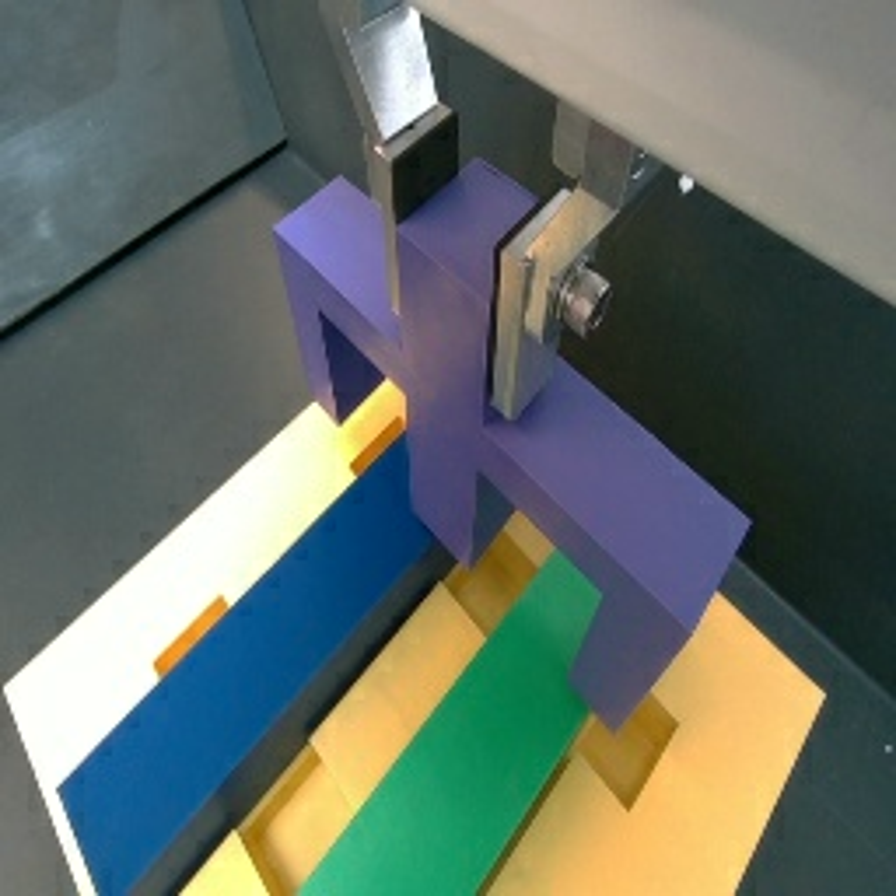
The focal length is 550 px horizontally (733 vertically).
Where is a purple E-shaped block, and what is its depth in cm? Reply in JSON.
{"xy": [659, 544], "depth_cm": 13.3}
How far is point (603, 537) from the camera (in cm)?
13.4
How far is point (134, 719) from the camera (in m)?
0.183
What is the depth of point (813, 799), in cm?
24.2
